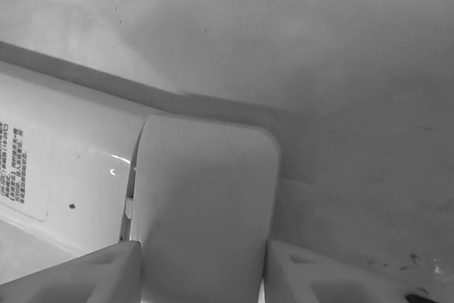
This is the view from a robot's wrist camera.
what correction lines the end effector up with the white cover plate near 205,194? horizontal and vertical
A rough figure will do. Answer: Right by 0 cm, up by 2 cm
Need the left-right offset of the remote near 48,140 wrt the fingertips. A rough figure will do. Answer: Left by 5 cm
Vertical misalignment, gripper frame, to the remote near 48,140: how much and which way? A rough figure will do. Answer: Up by 2 cm
